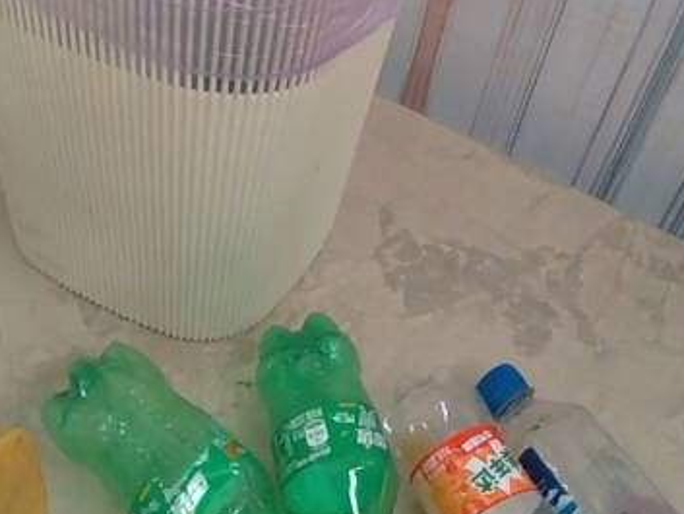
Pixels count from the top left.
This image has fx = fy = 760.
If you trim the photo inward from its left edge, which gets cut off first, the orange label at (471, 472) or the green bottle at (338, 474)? the green bottle
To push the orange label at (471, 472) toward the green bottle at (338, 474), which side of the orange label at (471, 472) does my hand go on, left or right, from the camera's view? right
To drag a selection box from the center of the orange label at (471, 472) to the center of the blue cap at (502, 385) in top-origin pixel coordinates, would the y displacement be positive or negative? negative
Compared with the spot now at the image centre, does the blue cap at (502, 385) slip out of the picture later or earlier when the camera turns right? later
